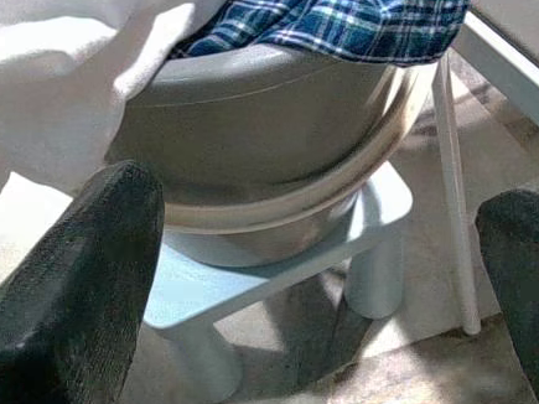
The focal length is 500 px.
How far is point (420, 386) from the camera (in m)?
0.693
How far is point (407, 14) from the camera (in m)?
0.203
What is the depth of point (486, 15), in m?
0.462
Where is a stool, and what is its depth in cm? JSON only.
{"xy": [192, 294], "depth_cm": 47.6}
